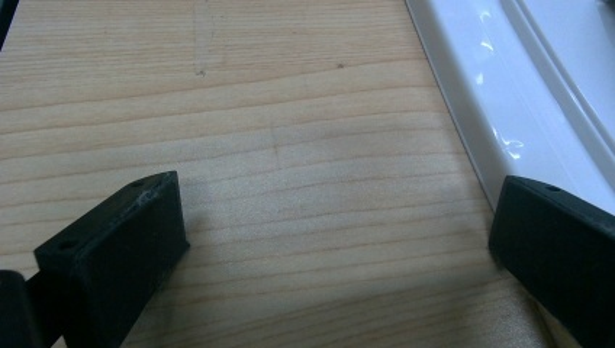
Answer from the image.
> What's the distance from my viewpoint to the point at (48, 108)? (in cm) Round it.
12 cm
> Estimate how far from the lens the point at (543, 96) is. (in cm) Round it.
11 cm
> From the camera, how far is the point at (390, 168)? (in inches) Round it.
4 in
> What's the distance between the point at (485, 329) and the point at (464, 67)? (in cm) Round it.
9 cm
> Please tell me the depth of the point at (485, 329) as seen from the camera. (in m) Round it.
0.09 m
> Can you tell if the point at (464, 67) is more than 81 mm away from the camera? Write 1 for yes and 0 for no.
1
